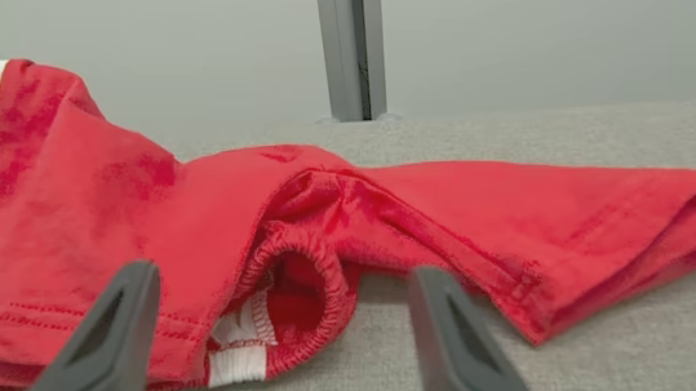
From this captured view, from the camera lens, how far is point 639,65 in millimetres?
670

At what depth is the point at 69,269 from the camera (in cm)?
19.7

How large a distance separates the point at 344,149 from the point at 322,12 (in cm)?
33.5

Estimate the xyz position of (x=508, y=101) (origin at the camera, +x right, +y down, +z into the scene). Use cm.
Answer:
(17.0, -10.1, 70.5)

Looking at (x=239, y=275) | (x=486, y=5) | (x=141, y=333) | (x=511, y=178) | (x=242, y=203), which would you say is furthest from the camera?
(x=486, y=5)

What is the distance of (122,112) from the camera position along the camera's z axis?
752 millimetres

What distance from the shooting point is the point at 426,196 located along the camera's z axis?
24.7cm

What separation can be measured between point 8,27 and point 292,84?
1.116 feet

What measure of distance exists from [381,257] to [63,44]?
631mm

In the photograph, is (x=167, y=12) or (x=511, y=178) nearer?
(x=511, y=178)

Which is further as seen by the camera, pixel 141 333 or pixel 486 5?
pixel 486 5

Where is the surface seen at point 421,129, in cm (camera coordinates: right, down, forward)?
(4.6, -4.2, 41.4)

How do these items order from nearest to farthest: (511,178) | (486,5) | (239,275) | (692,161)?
(239,275), (511,178), (692,161), (486,5)

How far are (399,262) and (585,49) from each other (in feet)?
1.71

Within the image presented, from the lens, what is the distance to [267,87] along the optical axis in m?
0.72

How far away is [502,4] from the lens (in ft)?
2.15

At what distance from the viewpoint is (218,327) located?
0.744 ft

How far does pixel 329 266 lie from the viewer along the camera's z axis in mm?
206

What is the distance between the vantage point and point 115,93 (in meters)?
0.74

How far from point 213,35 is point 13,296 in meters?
0.55

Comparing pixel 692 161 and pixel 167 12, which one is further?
pixel 167 12

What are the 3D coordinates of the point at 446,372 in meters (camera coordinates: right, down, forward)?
(0.013, 0.023, 0.083)

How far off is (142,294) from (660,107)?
39.3 centimetres
